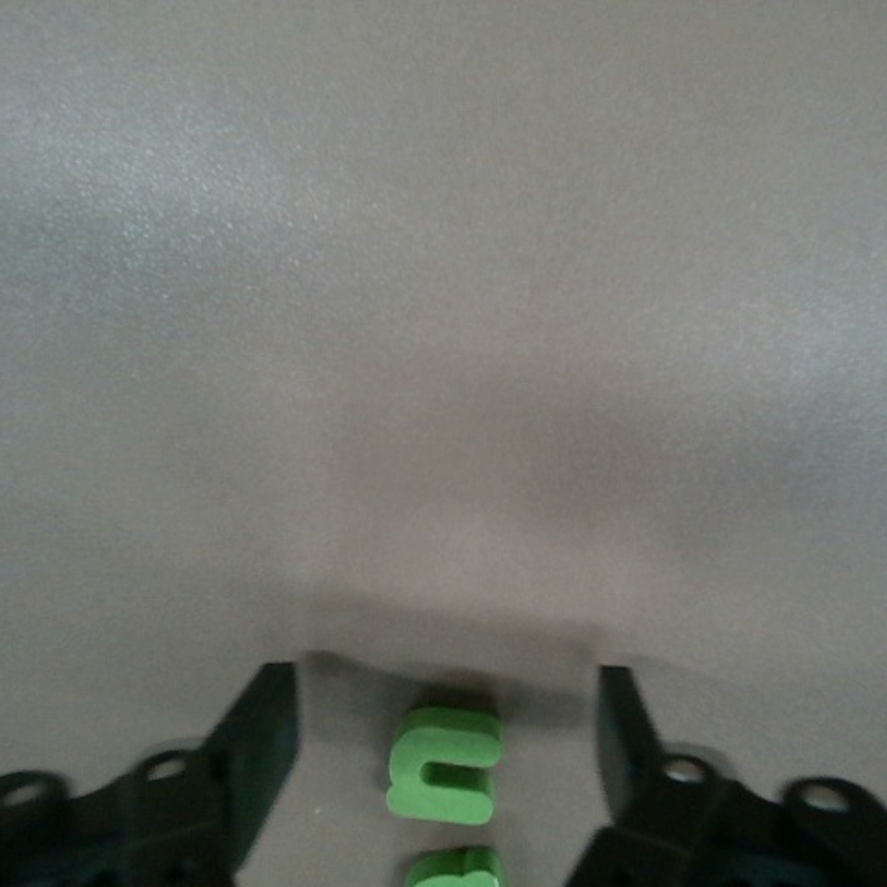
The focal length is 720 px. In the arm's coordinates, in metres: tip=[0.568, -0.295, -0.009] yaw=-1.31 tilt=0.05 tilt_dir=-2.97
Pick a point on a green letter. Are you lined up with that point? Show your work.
Green letter: at (444, 764)
Spot straight below the gripper: (445, 722)
Gap right in the picture ≈ 0.000 m
Gap up in the picture ≈ -0.008 m
Picture right, in the arm's axes = (cos(yaw), sin(yaw)) = (cos(-1.31), sin(-1.31)) = (0.258, -0.966)
Picture up, in the arm's axes = (-sin(yaw), cos(yaw)) = (0.966, 0.258)
Move = gap right × picture right + gap up × picture up = 0.000 × (0.258, -0.966) + (-0.008) × (0.966, 0.258) = (-0.008, -0.002) m
Target = tip + move = (0.568, -0.295) + (-0.008, -0.002) = (0.560, -0.297) m
Distance to move = √((-0.008)² + (-0.002)²) = 0.008 m
Lined up (within 0.02 m)? 0.008 < 0.02, so yes
